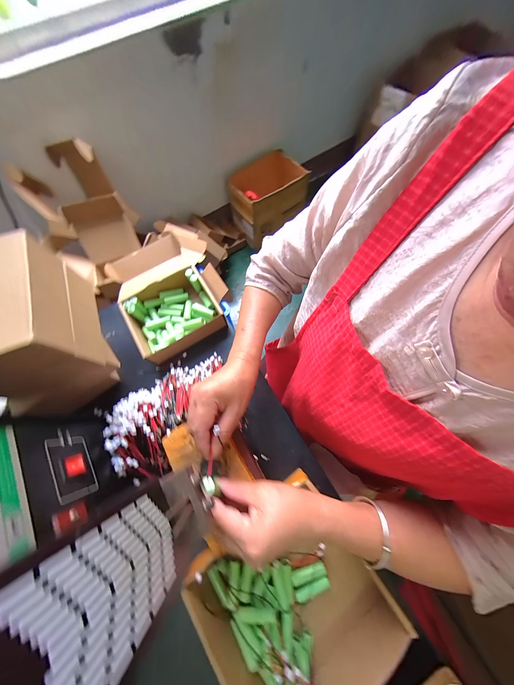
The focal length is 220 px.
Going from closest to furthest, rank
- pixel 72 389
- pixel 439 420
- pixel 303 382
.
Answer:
1. pixel 439 420
2. pixel 303 382
3. pixel 72 389

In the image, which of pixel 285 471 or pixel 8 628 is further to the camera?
pixel 285 471

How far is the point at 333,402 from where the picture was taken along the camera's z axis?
0.255 m

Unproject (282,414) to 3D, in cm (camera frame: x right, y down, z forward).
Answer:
(5.1, 14.8, 44.3)

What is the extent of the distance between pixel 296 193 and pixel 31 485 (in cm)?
143.8

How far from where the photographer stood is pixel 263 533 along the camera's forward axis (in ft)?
0.669

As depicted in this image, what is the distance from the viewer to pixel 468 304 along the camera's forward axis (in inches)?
5.69

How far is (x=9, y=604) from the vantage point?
0.227ft

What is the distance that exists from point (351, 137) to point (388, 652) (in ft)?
7.021

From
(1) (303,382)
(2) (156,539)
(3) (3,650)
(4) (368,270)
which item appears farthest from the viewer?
(1) (303,382)

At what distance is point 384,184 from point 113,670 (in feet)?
1.015

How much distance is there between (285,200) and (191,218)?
0.558 metres

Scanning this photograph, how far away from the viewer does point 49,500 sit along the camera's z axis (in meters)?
0.209

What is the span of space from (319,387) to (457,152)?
22.7cm

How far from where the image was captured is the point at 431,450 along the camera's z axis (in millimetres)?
182

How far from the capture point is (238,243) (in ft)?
4.759

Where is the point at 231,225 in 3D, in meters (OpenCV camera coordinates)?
(-0.177, -0.796, 1.475)

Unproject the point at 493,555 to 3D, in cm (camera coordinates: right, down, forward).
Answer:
(22.4, 20.2, 20.5)

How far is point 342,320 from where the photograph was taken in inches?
8.92

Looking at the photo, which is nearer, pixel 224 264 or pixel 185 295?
pixel 185 295

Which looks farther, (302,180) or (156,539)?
(302,180)

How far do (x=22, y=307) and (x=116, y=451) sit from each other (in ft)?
0.711

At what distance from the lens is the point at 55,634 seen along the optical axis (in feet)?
0.247
